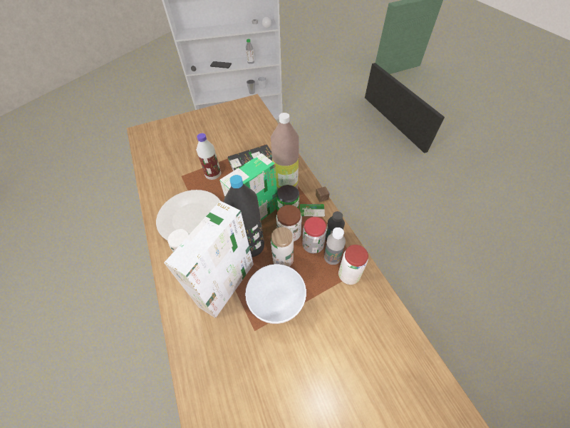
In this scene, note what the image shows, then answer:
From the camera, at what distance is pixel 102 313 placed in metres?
1.67

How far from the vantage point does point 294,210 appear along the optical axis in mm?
890

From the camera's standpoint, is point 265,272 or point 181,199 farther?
point 181,199

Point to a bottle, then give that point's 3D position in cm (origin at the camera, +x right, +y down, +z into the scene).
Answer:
[208, 158], at (-27.2, -19.9, 103.4)

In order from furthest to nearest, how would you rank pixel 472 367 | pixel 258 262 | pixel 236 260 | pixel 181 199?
1. pixel 472 367
2. pixel 181 199
3. pixel 258 262
4. pixel 236 260

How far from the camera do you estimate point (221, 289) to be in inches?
30.18

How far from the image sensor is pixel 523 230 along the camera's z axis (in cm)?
194.1

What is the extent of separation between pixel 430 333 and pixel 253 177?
4.489ft

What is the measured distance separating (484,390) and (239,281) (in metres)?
1.40

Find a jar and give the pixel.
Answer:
(314,235)

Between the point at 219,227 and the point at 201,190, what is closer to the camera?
the point at 219,227

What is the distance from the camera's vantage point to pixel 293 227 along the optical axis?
877 mm

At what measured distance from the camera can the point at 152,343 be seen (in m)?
1.57

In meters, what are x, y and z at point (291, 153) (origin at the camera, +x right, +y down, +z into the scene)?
(0.019, -0.188, 0.899)

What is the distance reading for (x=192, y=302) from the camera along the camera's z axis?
83.7 cm

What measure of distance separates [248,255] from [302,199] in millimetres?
325

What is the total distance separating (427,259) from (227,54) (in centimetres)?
213.6

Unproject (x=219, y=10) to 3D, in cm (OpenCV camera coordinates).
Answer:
(-47.4, -146.3, 209.1)

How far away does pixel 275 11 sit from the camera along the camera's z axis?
2101 mm
